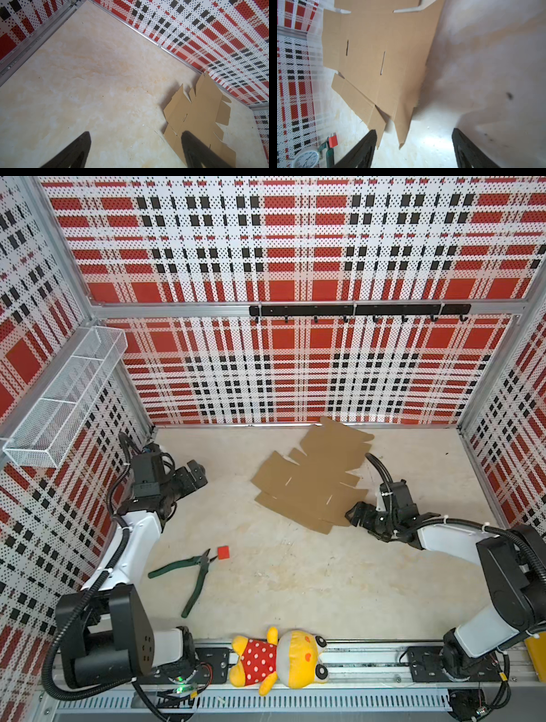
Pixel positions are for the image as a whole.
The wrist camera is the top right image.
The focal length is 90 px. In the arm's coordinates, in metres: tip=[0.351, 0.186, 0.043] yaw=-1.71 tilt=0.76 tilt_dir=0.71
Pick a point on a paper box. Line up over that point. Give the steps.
Paper box: at (371, 58)
Going straight down, the gripper lands at: (426, 124)
Offset right in the picture ≈ -0.109 m
Offset up in the picture ≈ 0.094 m
Picture right, in the arm's axes = (cos(yaw), sin(yaw)) = (cos(-1.71), sin(-1.71)) = (-0.139, -0.990)
Picture up, in the arm's axes = (-sin(yaw), cos(yaw)) = (0.990, -0.139)
Move = offset right × picture right + offset up × picture up = -0.109 × (-0.139, -0.990) + 0.094 × (0.990, -0.139) = (0.108, 0.095) m
Goal = tip + move = (0.351, 0.186) + (0.108, 0.095) = (0.459, 0.281) m
Distance to move = √(0.108² + 0.095²) = 0.144 m
Lined up to begin with (within 0.02 m)? 0.144 ≥ 0.02, so no
